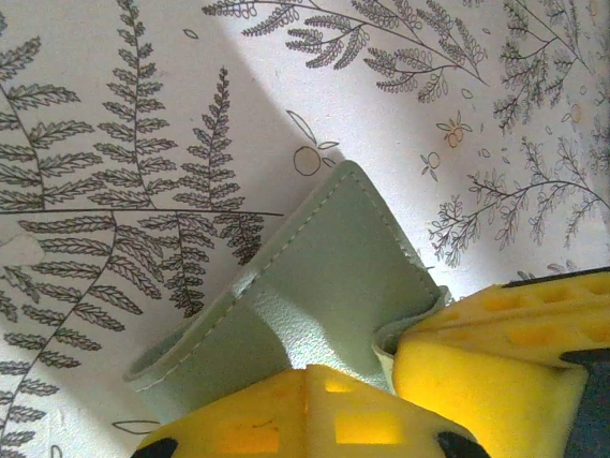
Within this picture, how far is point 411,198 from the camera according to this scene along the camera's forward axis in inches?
5.33

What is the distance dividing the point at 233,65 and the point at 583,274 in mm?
109

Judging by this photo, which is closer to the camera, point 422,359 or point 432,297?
point 422,359

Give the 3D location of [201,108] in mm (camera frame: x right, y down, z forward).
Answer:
(-24, -27, 94)

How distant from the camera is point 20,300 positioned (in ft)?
0.248

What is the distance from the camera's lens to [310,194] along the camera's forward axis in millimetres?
109

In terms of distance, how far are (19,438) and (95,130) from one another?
2.37 inches

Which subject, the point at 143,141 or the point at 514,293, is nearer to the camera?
the point at 143,141

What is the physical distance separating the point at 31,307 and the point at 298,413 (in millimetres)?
53

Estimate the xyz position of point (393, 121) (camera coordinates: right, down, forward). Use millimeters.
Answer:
(27, -33, 130)

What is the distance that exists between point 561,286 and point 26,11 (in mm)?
136

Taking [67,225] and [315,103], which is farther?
[315,103]

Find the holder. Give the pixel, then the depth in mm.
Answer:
[327, 268], 107 mm

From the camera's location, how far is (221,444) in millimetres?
66

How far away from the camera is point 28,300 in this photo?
3.00 inches

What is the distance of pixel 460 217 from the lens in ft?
0.494

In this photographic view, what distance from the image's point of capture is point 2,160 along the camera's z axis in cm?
7.3

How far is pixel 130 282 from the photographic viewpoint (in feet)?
0.284
